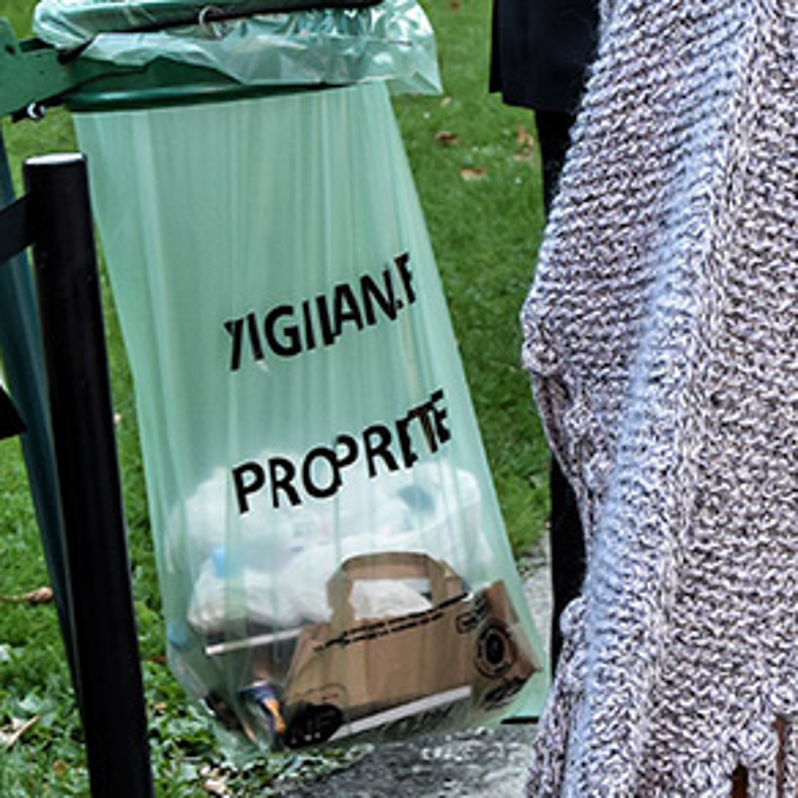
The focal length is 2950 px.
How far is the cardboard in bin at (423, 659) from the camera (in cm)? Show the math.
Edges: (290, 662), (535, 664)
Physical span ≈ 31.4 cm
Apparent span = sqrt((535 - 290)^2 + (664 - 662)^2) = 245 px
Distance from the camera = focal length * physical span / apparent span = 2950 * 31.4 / 245 = 378.1 cm
